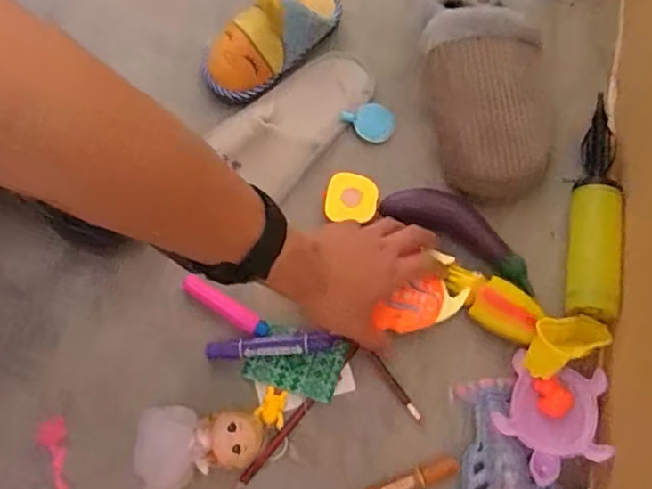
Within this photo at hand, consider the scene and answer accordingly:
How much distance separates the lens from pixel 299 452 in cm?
52.1

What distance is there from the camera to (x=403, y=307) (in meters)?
0.54

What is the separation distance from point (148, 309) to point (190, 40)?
320mm

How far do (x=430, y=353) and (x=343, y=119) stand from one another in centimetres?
25.0

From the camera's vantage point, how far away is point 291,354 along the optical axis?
0.54 m

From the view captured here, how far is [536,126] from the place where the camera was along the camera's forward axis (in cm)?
57.2

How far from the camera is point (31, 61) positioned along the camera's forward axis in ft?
0.83

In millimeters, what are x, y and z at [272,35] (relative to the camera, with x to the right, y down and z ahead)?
(-56, -216, 615)

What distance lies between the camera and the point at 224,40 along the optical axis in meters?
0.63

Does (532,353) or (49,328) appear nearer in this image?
(532,353)

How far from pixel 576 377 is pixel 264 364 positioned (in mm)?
270

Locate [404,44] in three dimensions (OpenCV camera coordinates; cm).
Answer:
(9.4, -23.7, 70.6)

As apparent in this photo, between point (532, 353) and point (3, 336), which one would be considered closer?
point (532, 353)

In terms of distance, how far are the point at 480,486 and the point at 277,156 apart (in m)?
0.35

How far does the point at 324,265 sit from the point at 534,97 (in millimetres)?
283

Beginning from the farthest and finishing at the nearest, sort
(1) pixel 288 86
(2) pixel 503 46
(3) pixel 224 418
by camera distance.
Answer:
(1) pixel 288 86
(2) pixel 503 46
(3) pixel 224 418

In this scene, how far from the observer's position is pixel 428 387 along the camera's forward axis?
53.5cm

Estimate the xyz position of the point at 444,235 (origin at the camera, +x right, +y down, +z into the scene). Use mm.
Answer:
(112, -9, 569)

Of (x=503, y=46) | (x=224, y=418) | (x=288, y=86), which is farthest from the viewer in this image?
(x=288, y=86)

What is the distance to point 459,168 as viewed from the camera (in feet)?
1.93

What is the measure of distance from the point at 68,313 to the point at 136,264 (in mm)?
79

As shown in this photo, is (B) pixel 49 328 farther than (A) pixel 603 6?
No

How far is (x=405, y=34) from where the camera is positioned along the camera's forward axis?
700 millimetres
